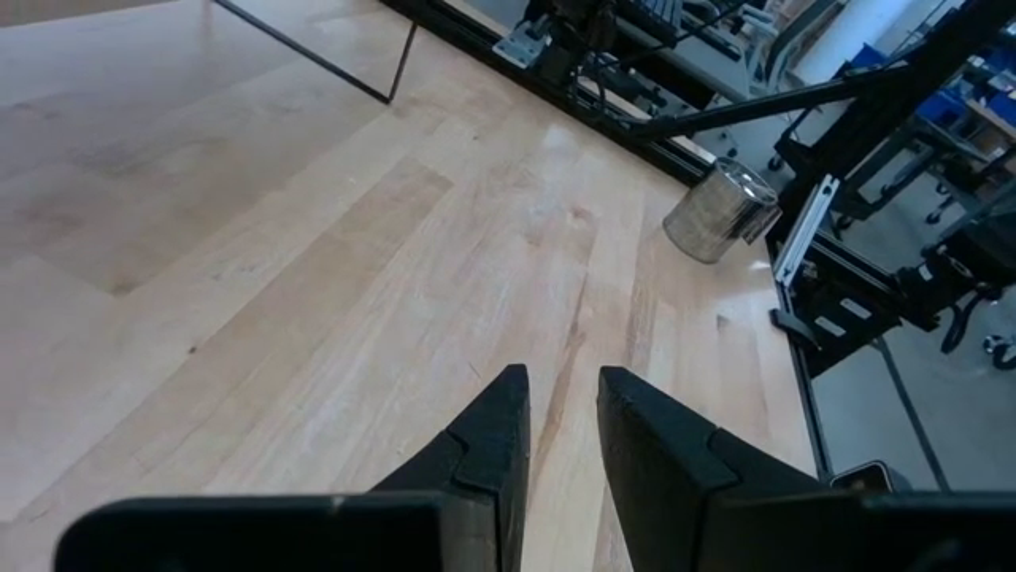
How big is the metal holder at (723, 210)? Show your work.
Physical size ≈ 11.2 cm
Edges: (688, 255), (760, 174)
Size in the image = sqrt((760 - 688)^2 + (255 - 174)^2) = 108 px
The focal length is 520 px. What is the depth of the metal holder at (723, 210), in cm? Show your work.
Distance = focal length * physical size / size in the image = 520 * 11.2 / 108 = 53.9 cm
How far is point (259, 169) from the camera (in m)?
0.362
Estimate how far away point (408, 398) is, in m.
0.293
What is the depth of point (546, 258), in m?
0.443
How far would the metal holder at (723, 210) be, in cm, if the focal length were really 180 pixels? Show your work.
Distance = focal length * physical size / size in the image = 180 * 11.2 / 108 = 18.7 cm
